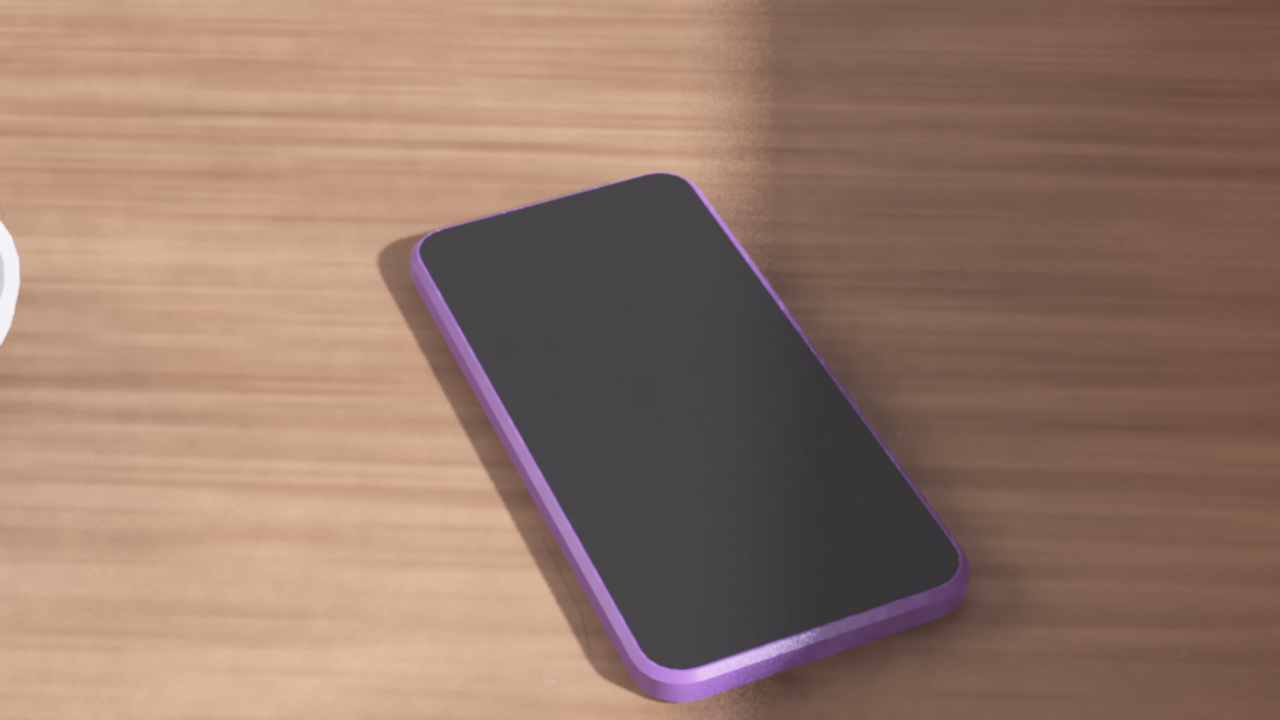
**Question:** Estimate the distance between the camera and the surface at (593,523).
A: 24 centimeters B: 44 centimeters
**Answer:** B

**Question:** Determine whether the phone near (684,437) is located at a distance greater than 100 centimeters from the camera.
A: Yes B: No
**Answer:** B

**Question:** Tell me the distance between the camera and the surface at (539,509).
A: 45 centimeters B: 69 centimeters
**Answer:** A

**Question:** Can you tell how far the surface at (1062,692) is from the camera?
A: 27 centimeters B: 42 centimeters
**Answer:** B

